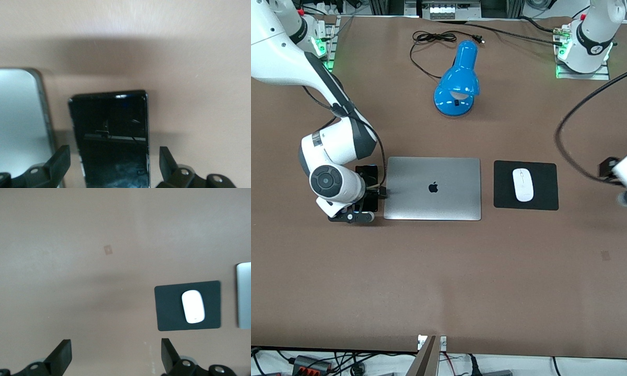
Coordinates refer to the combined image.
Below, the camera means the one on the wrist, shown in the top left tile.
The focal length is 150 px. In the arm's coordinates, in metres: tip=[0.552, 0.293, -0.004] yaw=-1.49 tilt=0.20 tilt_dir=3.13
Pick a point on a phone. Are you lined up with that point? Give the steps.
Phone: pixel (112, 136)
Going straight down, the gripper lands at: (116, 149)
Error right in the picture ≈ -0.002 m
Error up in the picture ≈ 0.026 m
Picture right, in the arm's axes = (cos(yaw), sin(yaw)) = (cos(-1.49), sin(-1.49)) = (0.081, -0.997)
Picture up, in the arm's axes = (-sin(yaw), cos(yaw)) = (0.997, 0.081)
Move = error right * picture right + error up * picture up = -0.002 * (0.081, -0.997) + 0.026 * (0.997, 0.081) = (0.026, 0.004) m
New position = tip + move = (0.552, 0.293) + (0.026, 0.004) = (0.578, 0.297) m
Length of the move = sqrt(0.026^2 + 0.004^2) = 0.026 m
Lined up (within 0.02 m)? 0.026 >= 0.02, so no
